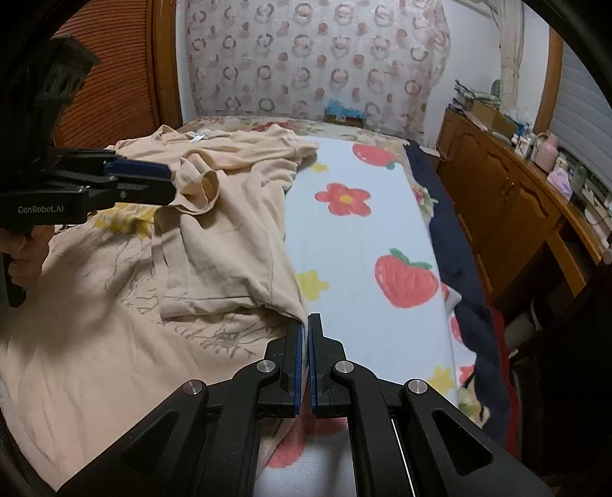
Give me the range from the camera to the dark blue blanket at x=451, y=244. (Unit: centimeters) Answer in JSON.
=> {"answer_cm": 59}
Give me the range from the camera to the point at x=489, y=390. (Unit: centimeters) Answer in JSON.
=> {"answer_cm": 29}
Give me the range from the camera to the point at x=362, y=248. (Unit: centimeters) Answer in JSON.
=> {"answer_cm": 17}
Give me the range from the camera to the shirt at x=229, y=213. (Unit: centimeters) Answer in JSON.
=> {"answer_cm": 16}
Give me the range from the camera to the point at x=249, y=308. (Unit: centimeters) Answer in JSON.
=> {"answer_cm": 13}
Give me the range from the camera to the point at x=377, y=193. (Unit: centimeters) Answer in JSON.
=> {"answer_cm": 23}
